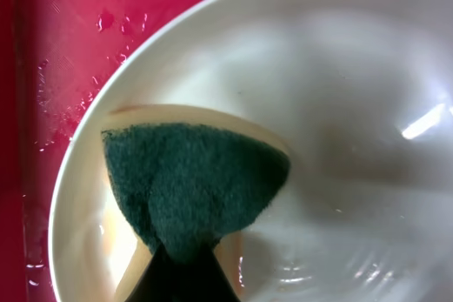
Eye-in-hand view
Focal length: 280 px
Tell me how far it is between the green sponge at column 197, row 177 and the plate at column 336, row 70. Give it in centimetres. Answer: Around 6.2 centimetres, point to point.
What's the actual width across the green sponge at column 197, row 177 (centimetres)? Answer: My estimate is 3.8 centimetres.
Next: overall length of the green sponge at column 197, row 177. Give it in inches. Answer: Around 2.4 inches, longest side.
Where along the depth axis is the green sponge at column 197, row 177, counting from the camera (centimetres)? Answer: About 9.3 centimetres.
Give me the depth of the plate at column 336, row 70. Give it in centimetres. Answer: It's roughly 9.9 centimetres from the lens.
